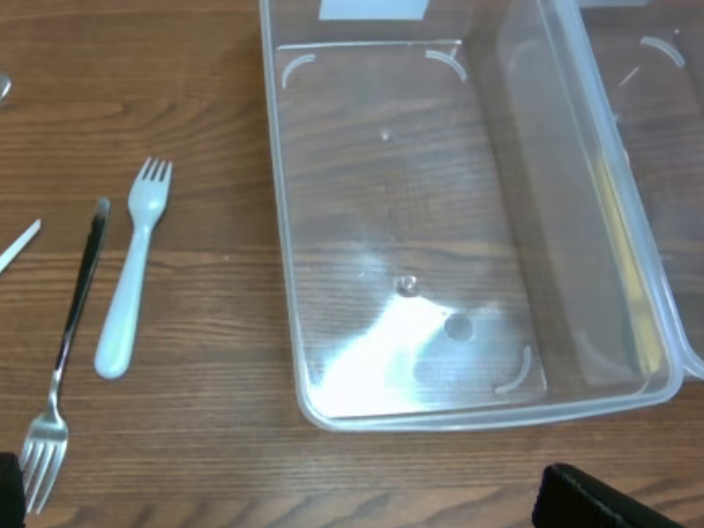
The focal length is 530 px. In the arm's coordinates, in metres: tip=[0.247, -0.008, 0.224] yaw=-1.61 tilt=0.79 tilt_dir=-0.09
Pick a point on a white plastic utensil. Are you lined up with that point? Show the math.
White plastic utensil: pixel (148, 194)
Where the gripper would land if lowered straight down: (258, 477)
Offset right in the picture ≈ -0.080 m
Offset up in the picture ≈ 0.182 m
Picture right, in the arm's axes = (cos(yaw), sin(yaw)) = (cos(-1.61), sin(-1.61)) = (-0.039, -0.999)
Picture up, in the arm's axes = (-sin(yaw), cos(yaw)) = (0.999, -0.039)
Move = offset right · picture right + offset up · picture up = -0.080 · (-0.039, -0.999) + 0.182 · (0.999, -0.039) = (0.185, 0.073) m
New position = tip + move = (0.247, -0.008) + (0.185, 0.073) = (0.432, 0.065) m
Distance to move = √(0.185² + 0.073²) = 0.199 m
Lined up (within 0.02 m)? 0.199 ≥ 0.02, so no
